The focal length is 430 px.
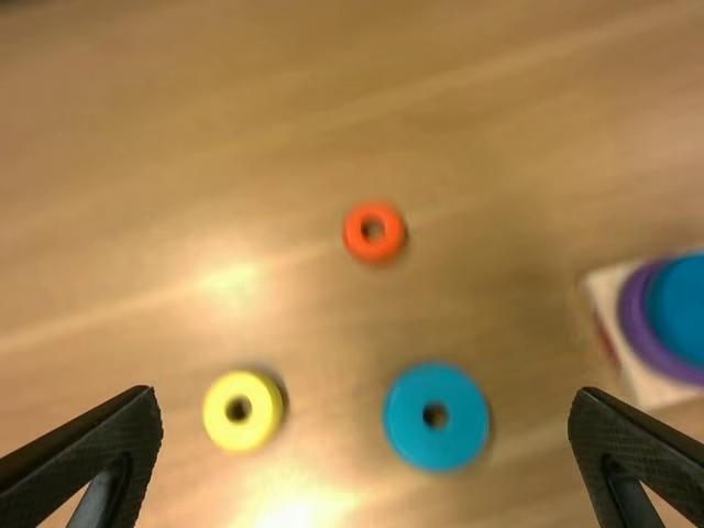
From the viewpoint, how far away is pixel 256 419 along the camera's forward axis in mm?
253

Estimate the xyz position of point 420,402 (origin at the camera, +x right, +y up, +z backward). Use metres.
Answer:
(0.038, -0.082, -0.251)

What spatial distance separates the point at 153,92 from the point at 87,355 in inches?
8.65

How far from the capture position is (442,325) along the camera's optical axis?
0.284 meters

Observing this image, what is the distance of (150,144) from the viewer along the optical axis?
0.346 metres

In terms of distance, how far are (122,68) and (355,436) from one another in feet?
1.184

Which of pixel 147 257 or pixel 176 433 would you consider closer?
pixel 176 433

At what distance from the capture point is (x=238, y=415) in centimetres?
26.4

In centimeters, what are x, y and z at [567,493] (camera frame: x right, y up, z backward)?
(12.3, -13.5, -24.8)

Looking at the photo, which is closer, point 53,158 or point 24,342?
point 24,342

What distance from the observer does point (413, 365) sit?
27.7 centimetres

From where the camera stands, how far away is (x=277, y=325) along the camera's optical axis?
29.2 cm

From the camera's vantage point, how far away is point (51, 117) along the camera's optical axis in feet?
1.187

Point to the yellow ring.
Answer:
[254, 429]

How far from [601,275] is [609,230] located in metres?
0.047

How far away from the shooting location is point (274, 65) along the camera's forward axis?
363 millimetres

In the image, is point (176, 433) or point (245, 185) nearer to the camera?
point (176, 433)

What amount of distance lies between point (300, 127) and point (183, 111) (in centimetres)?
10.1
